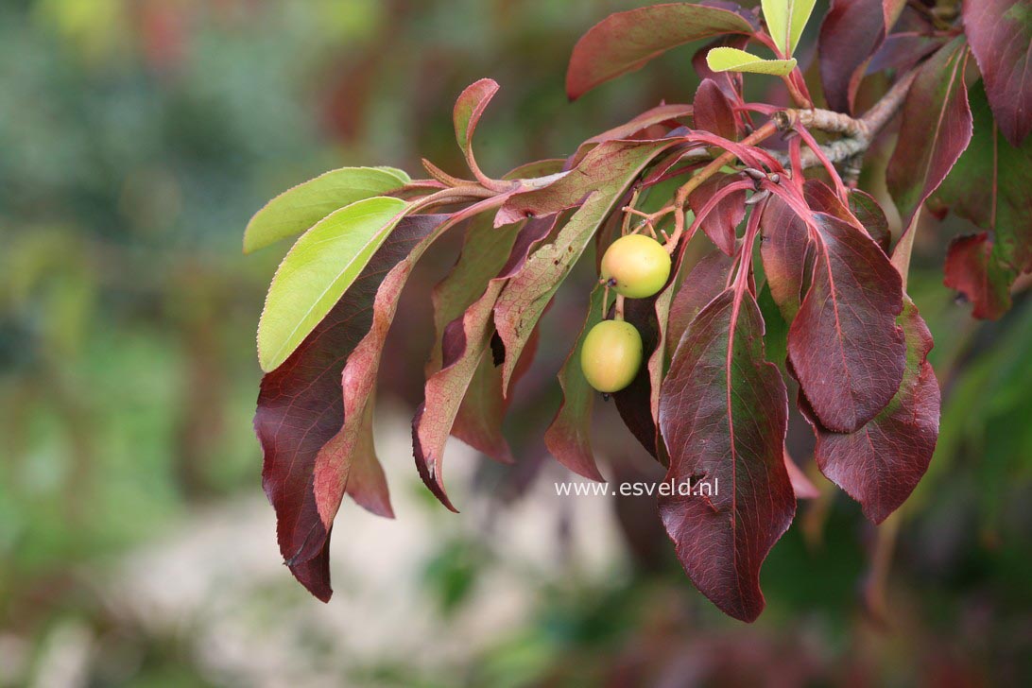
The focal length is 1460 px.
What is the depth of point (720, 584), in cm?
25.3
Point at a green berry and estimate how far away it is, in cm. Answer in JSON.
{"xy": [611, 355], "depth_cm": 26.3}
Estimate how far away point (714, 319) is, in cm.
25.6
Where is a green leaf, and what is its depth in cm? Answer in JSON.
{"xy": [320, 273], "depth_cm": 25.2}
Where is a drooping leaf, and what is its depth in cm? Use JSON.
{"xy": [317, 410], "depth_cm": 26.7}
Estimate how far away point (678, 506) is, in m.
0.26
